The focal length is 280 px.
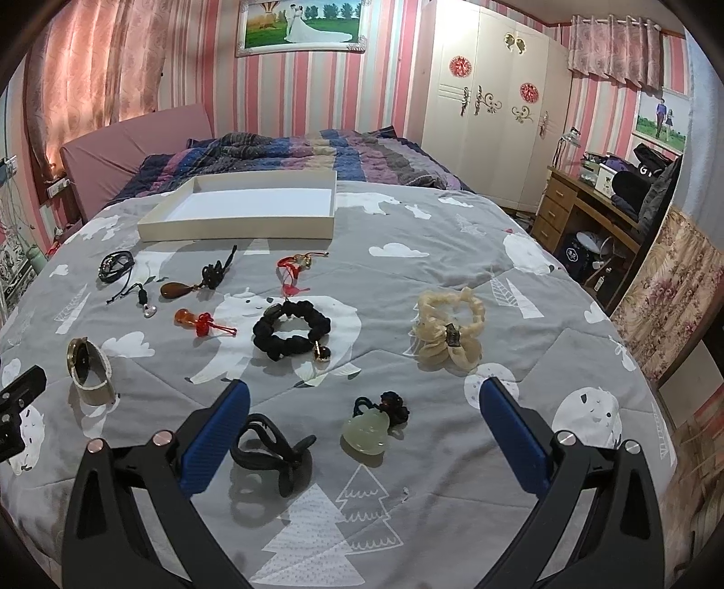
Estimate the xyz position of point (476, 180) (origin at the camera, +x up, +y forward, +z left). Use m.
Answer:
(1.167, 2.451, -1.132)

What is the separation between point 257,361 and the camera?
0.221 metres

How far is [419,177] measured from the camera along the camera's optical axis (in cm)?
120.7

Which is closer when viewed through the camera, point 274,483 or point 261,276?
point 274,483

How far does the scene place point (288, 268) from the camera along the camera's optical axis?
32.2 cm

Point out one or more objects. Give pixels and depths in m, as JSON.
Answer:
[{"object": "wooden desk", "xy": [584, 200], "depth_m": 1.538}, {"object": "cream scrunchie", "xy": [448, 333], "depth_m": 0.244}, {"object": "orange gourd charm", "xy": [199, 322], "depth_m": 0.225}, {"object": "brown drop pendant", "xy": [179, 290], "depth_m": 0.269}, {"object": "empty cream tray", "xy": [235, 229], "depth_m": 0.357}, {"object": "pale green jade pendant", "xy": [369, 431], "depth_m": 0.178}]

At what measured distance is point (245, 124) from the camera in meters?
2.423

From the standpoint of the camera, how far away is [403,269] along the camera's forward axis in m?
0.343

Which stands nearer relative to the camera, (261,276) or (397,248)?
(261,276)

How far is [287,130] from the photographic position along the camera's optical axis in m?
2.540

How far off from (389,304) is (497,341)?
0.122 meters

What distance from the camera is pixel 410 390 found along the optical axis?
0.710 ft

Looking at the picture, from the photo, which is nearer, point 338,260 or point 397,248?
point 338,260

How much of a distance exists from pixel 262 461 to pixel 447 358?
0.583ft

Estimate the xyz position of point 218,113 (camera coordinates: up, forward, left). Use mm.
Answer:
(2022, 2276, 1595)

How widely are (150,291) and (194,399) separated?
0.174 m

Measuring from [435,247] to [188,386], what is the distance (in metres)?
0.358

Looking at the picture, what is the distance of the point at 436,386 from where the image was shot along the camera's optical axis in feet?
0.722
